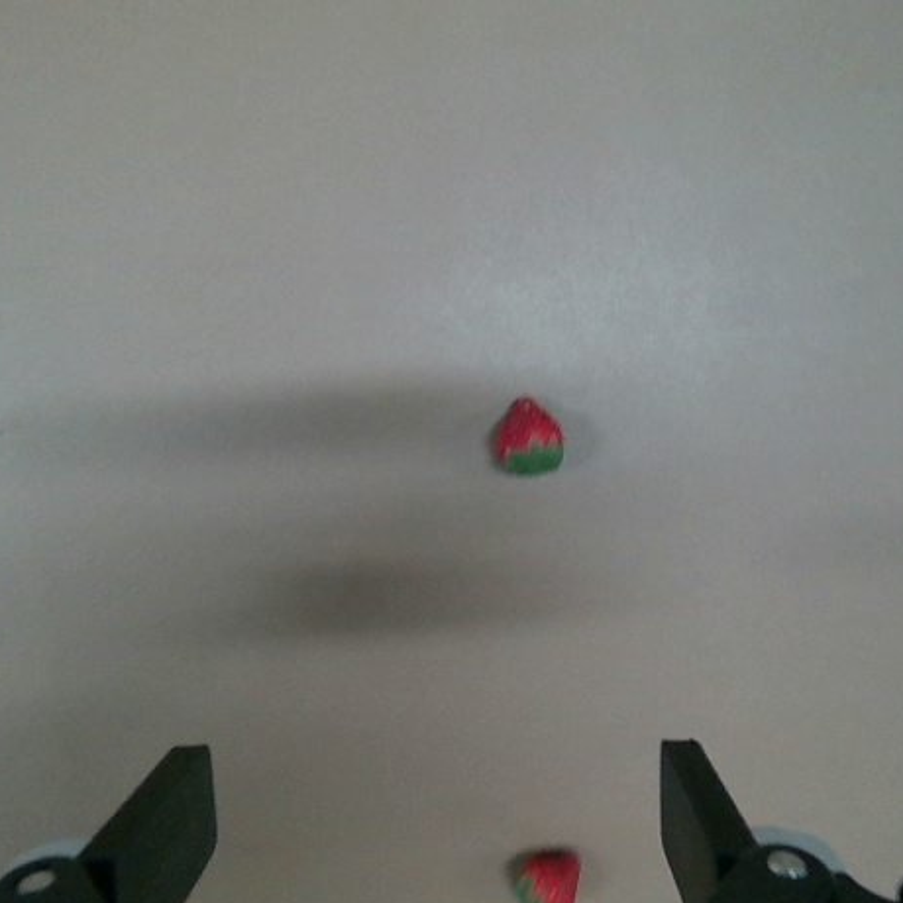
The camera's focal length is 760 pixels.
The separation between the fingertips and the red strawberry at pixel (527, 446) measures 19.7 cm.
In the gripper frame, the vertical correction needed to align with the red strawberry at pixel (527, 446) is 5.1 cm up.
